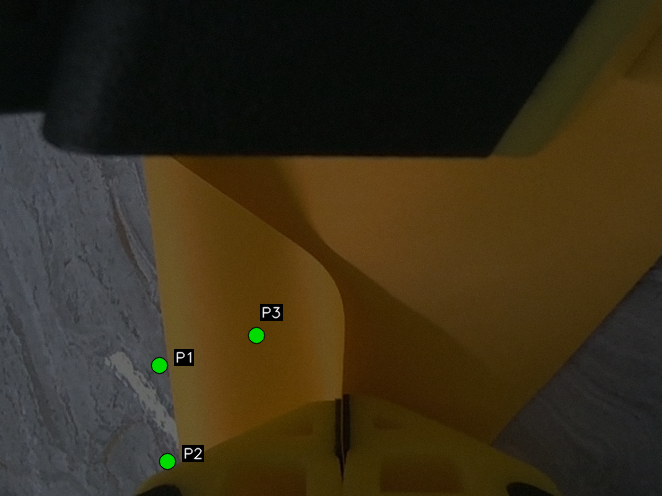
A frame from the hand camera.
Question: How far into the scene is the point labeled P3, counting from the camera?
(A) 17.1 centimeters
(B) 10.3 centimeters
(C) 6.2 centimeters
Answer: B

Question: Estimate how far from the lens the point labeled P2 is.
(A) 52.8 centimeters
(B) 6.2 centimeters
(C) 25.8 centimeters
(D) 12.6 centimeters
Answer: D

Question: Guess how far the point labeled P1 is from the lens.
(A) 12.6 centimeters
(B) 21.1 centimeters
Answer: A

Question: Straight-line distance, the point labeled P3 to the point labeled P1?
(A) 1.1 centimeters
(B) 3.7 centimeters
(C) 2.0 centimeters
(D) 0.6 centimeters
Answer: B

